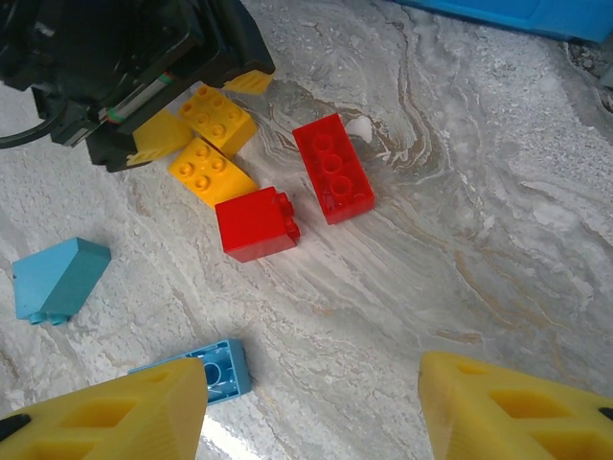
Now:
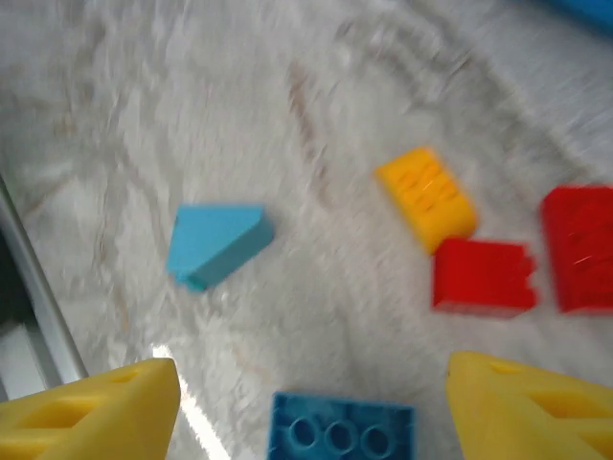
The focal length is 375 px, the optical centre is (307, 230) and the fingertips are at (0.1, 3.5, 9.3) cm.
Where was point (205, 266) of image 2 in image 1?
[50, 302]
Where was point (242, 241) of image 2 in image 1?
[75, 270]
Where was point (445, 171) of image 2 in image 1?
[213, 150]
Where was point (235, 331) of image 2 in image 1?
[103, 340]
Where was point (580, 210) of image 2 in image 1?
[315, 140]
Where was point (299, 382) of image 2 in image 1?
[160, 357]
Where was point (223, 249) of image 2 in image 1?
[58, 282]
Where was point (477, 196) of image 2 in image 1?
[254, 157]
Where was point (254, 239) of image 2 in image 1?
[86, 264]
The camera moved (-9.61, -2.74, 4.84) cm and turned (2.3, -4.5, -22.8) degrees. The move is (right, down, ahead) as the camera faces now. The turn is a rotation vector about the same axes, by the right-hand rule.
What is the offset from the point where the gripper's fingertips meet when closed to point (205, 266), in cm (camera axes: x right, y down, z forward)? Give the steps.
Match in image 1: (50, 302)
Lens distortion: small
Corrected for the turn = (50, 302) rotated by (-2.3, 4.5, 22.8) degrees = (80, 218)
Shift in x = 80 - 205 = -125 px
Pixels from centre = 80 - 307 = -227 px
Depth = (focal length * move right - pixels from centre * move ahead) / shift = (375 * (-9.61) - (-227) * 4.84) / (-125) = (-3603.75 - (-1098.68)) / (-125) = -2505.07 / (-125) = 20.0 cm
Right of the camera = (x - centre x) * depth / focal length = (205 - 307) * 20.0 / 375 = -5.4 cm
Down from the camera = (y - centre y) * depth / focal length = (266 - 230) * 20.0 / 375 = 1.9 cm
From the fingertips = (right, down, depth) - fingertips = (-5.4, 1.9, 20.0) - (0.1, 3.5, 9.3) = (-5.5, -1.6, 10.7) cm
Between the fingers? no
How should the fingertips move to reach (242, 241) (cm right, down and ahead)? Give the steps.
Match in image 1: (75, 270)
Lens distortion: small
Corrected for the turn = (75, 270) rotated by (-2.3, 4.5, 22.8) degrees = (113, 199)
Shift in x = 113 - 242 = -129 px
Pixels from centre = 113 - 307 = -194 px
Depth = (focal length * move right - pixels from centre * move ahead) / shift = (375 * (-9.61) - (-194) * 4.84) / (-129) = (-3603.75 - (-938.96)) / (-129) = -2664.79 / (-129) = 20.7 cm
Right of the camera = (x - centre x) * depth / focal length = (242 - 307) * 20.7 / 375 = -3.6 cm
Down from the camera = (y - centre y) * depth / focal length = (241 - 230) * 20.7 / 375 = 0.6 cm
From the fingertips = (right, down, depth) - fingertips = (-3.6, 0.6, 20.7) - (0.1, 3.5, 9.3) = (-3.7, -2.9, 11.4) cm
Between the fingers? no
